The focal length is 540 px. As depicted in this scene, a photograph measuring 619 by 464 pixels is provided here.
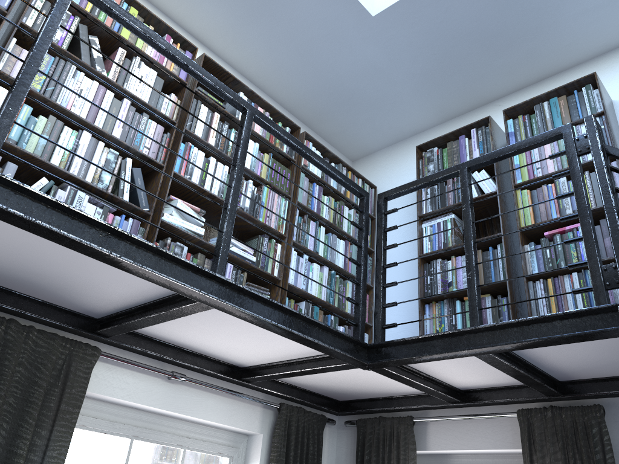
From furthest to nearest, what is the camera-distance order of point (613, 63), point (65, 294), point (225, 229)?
point (613, 63) > point (65, 294) > point (225, 229)

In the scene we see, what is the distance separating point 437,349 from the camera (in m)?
2.25

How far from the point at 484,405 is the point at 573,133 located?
60.7 inches

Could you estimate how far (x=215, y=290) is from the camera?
1.93 metres

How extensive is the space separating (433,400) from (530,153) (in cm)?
155

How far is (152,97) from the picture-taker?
2829mm

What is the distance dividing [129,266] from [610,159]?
2.47 meters

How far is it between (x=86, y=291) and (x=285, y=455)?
158 centimetres

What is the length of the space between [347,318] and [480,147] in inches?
63.3

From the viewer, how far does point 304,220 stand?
3.53 metres

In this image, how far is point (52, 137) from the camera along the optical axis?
2349mm

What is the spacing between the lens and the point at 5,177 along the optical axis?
146 centimetres

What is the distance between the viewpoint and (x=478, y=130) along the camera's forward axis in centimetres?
350

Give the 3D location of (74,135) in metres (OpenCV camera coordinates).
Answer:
(-1.06, -0.34, 2.42)

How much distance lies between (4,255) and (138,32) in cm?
95

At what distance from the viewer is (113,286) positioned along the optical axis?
6.81 ft

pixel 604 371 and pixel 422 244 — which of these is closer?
pixel 604 371

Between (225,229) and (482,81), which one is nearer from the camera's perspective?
(225,229)

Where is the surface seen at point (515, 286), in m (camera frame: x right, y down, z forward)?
(1.12, 0.41, 2.91)

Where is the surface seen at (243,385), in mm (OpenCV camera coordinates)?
(-375, 993, 3035)

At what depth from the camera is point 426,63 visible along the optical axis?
11.9 feet

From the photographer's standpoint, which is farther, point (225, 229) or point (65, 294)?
point (65, 294)

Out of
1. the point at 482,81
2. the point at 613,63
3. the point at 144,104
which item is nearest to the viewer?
the point at 144,104
